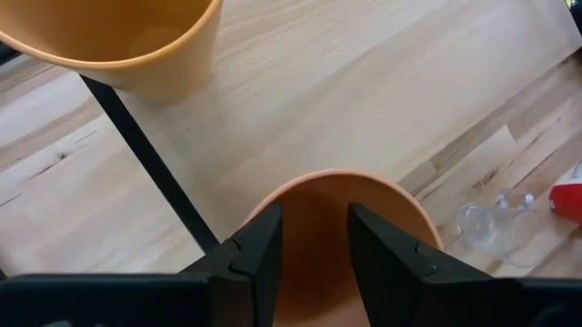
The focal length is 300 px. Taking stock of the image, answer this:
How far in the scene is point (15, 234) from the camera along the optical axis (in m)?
0.311

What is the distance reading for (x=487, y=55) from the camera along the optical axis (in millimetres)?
263

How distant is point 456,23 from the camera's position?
25.5 cm

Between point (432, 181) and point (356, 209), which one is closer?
point (356, 209)

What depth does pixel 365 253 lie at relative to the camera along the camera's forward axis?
85mm

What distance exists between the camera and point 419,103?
245 mm

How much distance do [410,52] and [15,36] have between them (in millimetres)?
246

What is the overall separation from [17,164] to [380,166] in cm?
37.4

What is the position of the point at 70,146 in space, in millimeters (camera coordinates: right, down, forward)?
(-247, -21, 324)

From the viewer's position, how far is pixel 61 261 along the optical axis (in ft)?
1.052

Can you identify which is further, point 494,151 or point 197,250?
point 494,151

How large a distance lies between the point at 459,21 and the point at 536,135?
0.334 m

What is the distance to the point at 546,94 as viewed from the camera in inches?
18.56

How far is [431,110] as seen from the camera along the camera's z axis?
248 mm

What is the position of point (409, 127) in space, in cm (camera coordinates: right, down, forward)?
(9.7, -3.2, 24.3)

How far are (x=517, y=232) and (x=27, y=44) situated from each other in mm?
591

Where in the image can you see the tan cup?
(341, 226)
